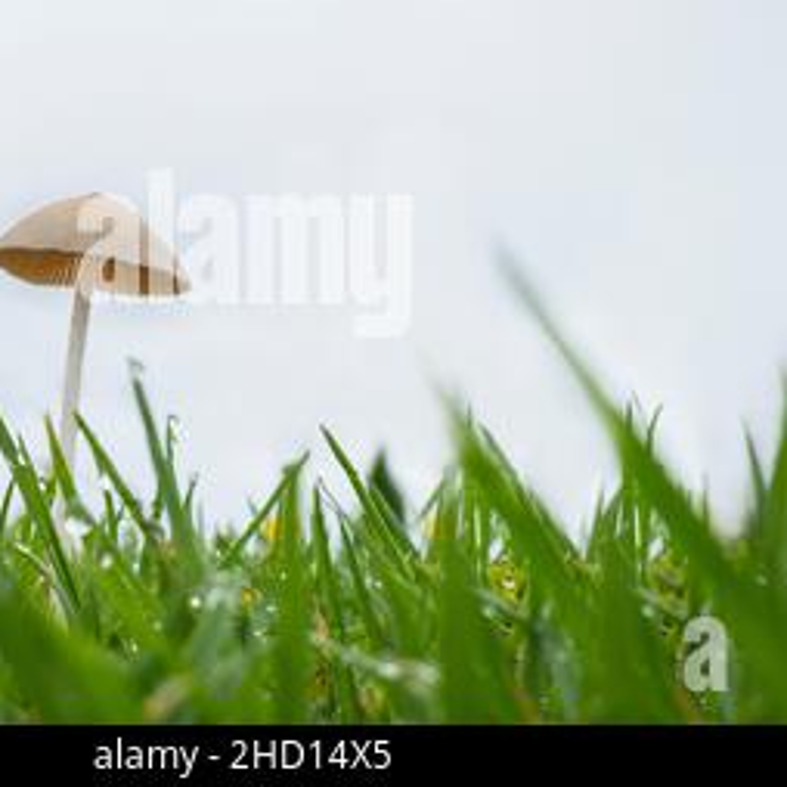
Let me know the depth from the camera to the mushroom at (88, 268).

29.7 cm

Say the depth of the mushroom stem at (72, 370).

28.7 cm

